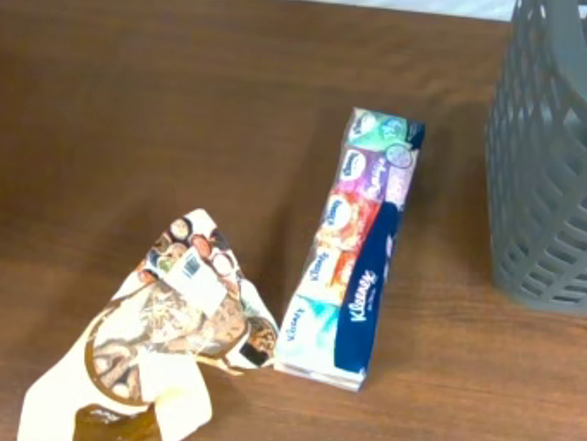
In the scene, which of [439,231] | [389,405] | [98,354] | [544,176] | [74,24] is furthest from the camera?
[74,24]

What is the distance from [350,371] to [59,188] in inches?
14.06

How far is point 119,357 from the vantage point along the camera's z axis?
425mm

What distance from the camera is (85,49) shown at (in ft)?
2.259

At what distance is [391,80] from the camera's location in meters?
0.654

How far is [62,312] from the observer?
506mm

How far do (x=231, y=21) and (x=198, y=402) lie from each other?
0.477m

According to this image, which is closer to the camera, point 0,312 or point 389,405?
point 389,405

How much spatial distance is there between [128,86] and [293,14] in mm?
225

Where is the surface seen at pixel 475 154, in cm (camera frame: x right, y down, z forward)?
(19.4, -7.0, 59.5)

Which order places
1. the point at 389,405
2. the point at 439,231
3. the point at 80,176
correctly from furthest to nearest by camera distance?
1. the point at 80,176
2. the point at 439,231
3. the point at 389,405

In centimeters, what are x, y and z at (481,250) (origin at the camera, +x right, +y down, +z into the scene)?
(18.0, 2.9, 53.4)

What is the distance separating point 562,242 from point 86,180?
0.451m

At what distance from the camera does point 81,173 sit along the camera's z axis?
590 mm

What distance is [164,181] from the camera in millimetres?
582

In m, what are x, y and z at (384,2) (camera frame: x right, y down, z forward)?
(0.115, -0.273, 0.716)

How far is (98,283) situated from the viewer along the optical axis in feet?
1.709

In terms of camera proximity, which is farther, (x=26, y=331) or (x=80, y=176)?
(x=80, y=176)

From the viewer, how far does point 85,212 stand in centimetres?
56.4

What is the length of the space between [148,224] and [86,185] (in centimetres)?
8.5

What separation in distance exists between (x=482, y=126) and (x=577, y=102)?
36.1cm

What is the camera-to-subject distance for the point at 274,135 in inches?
24.15

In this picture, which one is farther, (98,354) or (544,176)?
(98,354)
